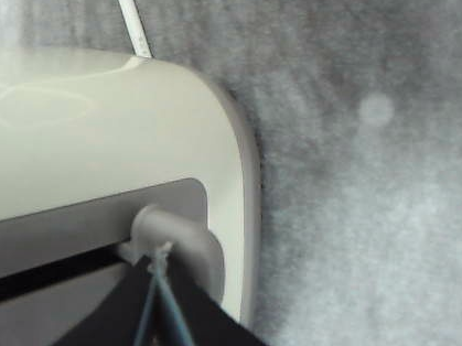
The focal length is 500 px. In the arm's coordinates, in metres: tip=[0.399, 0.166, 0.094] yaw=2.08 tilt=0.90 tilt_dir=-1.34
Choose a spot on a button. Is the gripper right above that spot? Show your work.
Button: at (178, 242)
Going straight down, the gripper lands at: (220, 272)
Offset right in the picture ≈ -0.007 m
Offset up in the picture ≈ 0.008 m
Picture right, in the arm's axes = (cos(yaw), sin(yaw)) = (cos(2.08), sin(2.08)) = (-0.487, 0.873)
Picture up, in the arm's axes = (-sin(yaw), cos(yaw)) = (-0.873, -0.487)
Move = offset right · picture right + offset up · picture up = -0.007 · (-0.487, 0.873) + 0.008 · (-0.873, -0.487) = (-0.004, -0.010) m
Goal = tip + move = (0.399, 0.166) + (-0.004, -0.010) = (0.395, 0.156) m
Distance to move = √((-0.004)² + (-0.010)²) = 0.011 m
Lined up (within 0.02 m)? 0.011 < 0.02, so yes
